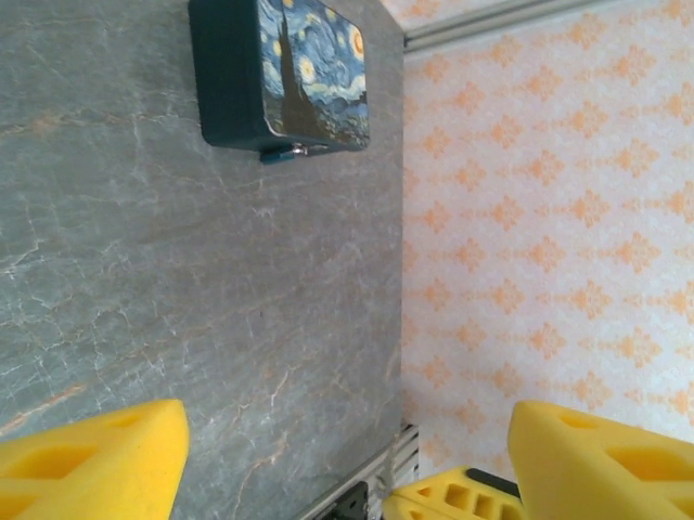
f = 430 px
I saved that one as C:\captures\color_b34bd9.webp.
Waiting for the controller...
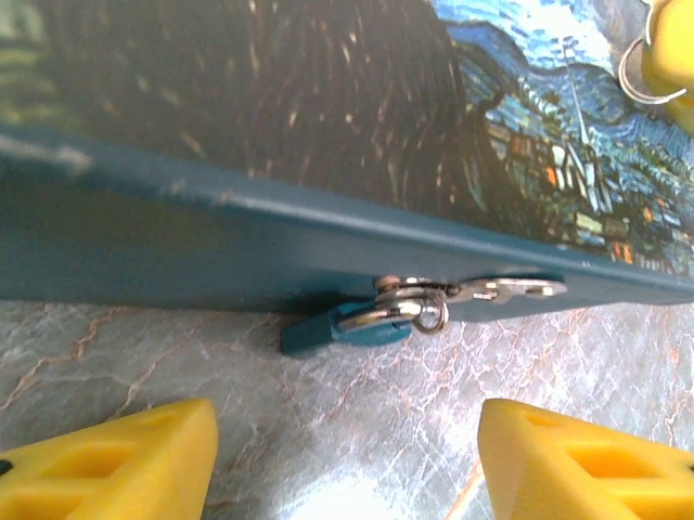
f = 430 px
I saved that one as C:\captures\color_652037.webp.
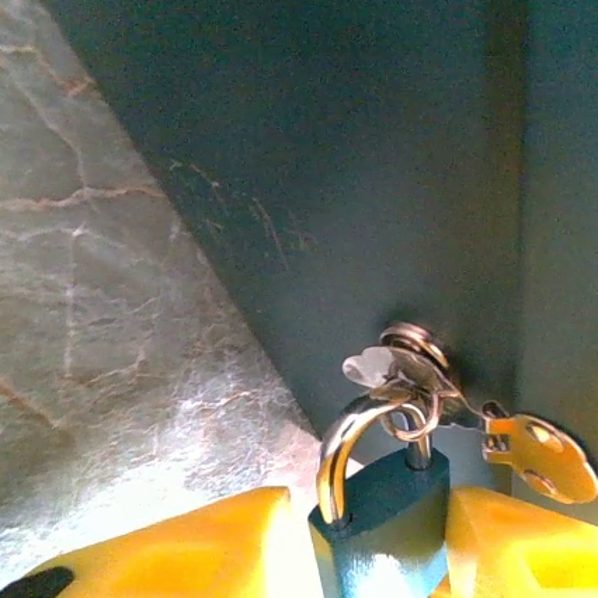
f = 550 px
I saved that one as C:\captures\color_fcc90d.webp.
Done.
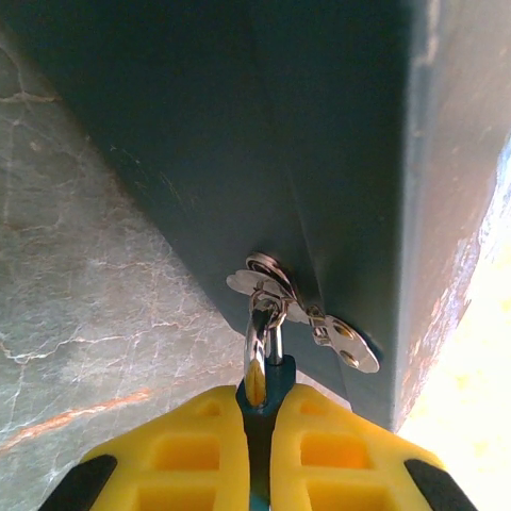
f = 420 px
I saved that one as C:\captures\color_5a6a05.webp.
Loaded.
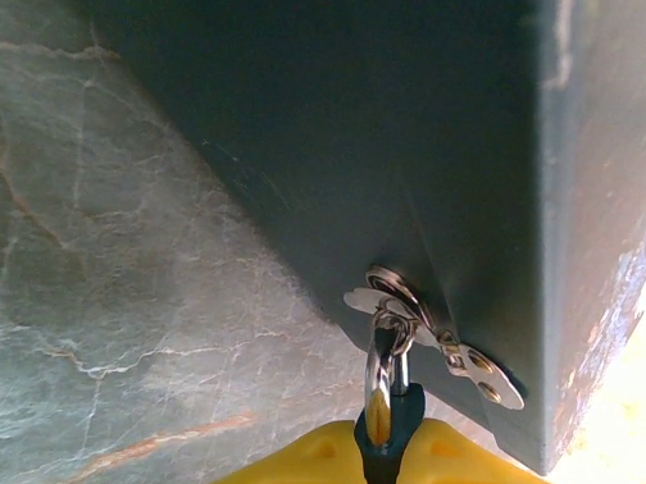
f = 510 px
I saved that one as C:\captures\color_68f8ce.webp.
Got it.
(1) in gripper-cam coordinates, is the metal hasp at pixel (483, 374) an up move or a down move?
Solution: up
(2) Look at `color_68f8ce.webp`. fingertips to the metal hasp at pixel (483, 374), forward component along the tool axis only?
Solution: 0.6 centimeters
